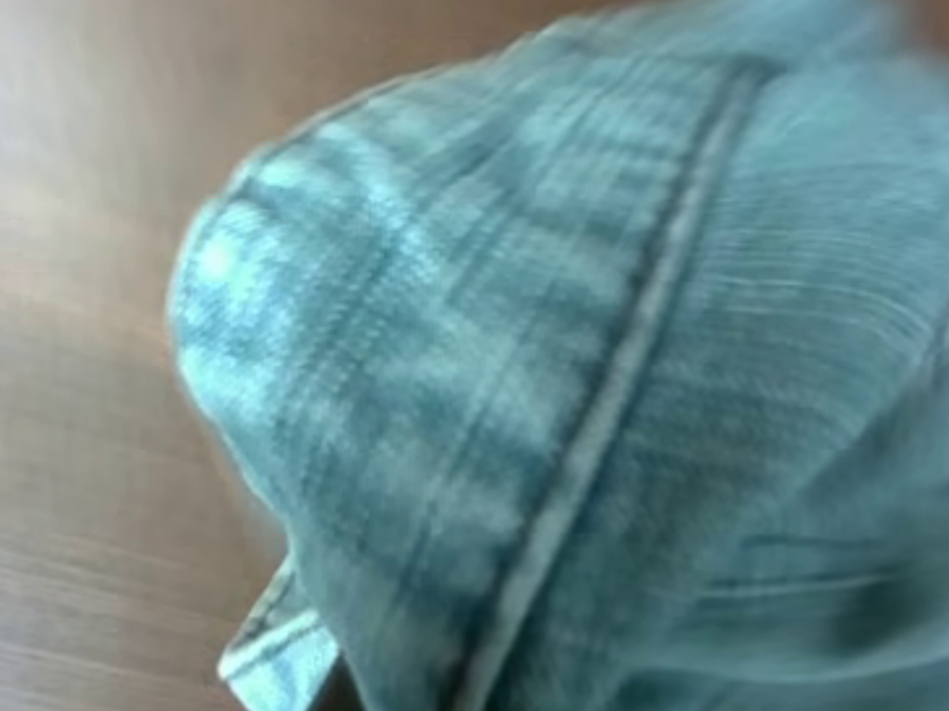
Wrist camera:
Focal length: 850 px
Aligning the TCP with the denim requires a shift to the right.
The along-axis distance from the fingertips to the denim works out to 6.6 inches.
